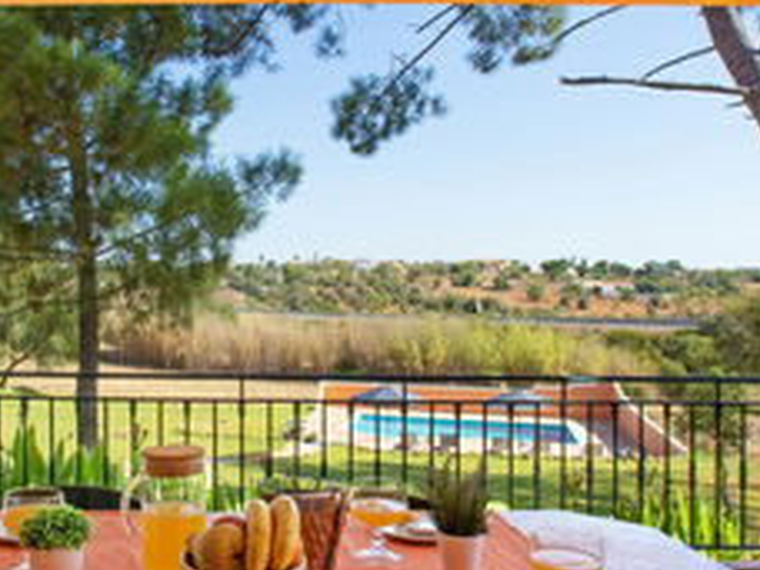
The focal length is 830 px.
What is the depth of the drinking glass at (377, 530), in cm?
163.8
